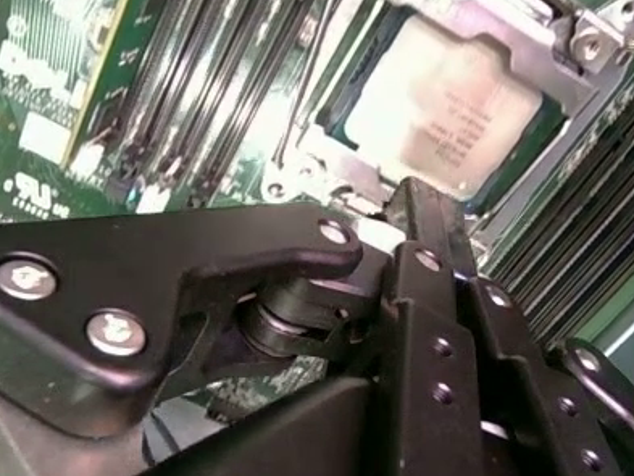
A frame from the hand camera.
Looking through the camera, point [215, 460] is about 70 millimetres away.
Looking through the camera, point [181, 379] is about 100 millimetres away.
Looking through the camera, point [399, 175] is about 185 millimetres away.
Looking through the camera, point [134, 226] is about 95 millimetres away.
